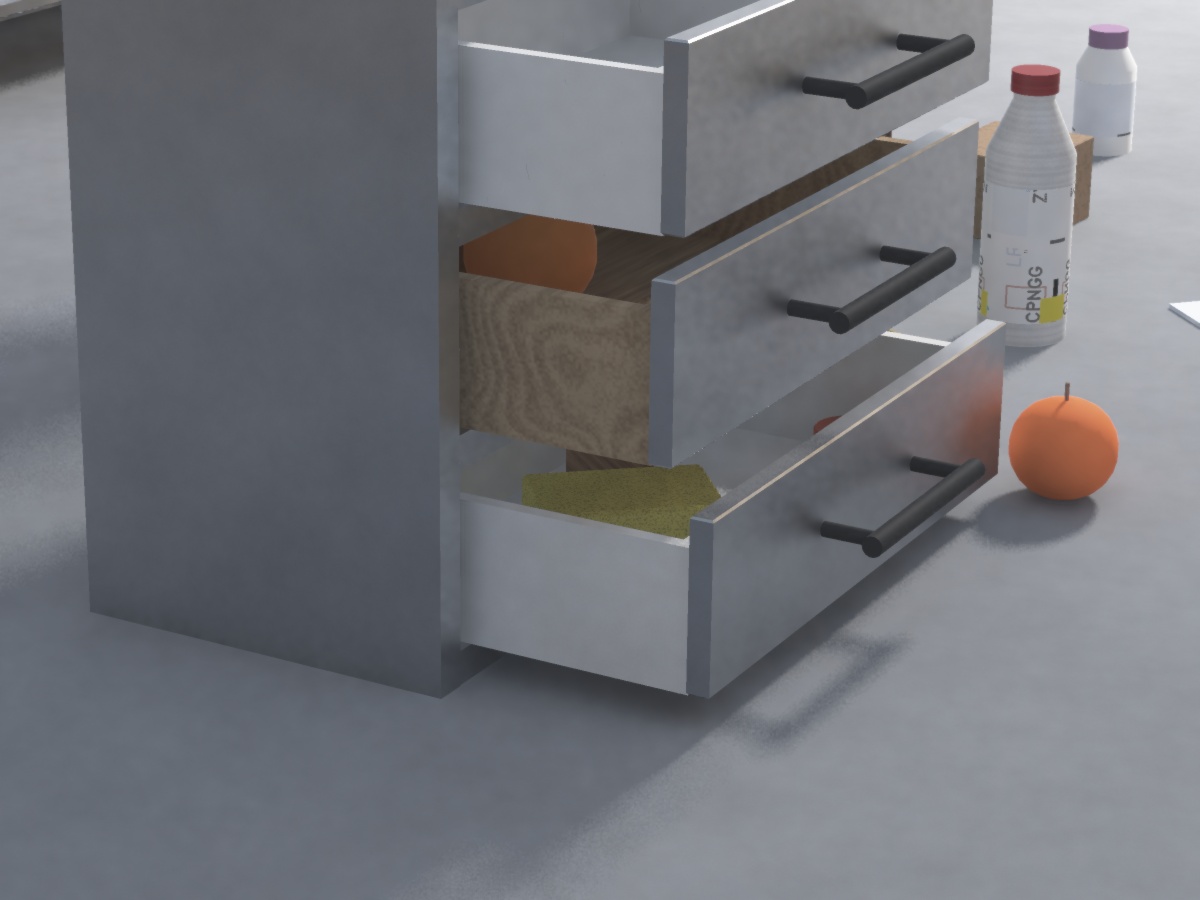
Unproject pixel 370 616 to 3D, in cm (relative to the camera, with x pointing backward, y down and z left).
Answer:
(-151.1, 7.8, 10.8)

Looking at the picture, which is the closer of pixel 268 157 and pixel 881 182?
pixel 268 157

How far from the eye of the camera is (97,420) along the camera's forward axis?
155.8 cm

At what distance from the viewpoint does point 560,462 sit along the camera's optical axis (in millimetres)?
1742

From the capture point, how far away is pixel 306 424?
1.50 meters

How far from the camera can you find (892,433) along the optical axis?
5.246ft

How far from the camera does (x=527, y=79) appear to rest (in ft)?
4.64

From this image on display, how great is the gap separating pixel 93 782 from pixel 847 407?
1.731 ft

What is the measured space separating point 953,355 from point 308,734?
0.41m

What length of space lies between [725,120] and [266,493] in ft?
0.95

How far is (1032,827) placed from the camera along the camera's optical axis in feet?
4.55

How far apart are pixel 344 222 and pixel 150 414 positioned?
0.524 ft

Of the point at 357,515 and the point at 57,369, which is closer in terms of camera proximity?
the point at 357,515

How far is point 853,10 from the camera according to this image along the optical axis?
4.952 ft

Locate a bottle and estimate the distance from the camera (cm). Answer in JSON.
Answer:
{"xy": [1028, 214], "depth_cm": 198.3}

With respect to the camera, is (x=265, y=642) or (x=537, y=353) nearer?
(x=537, y=353)

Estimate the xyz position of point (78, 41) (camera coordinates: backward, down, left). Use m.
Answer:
(-1.495, -0.190, 0.243)

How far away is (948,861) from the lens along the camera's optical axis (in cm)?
135.5
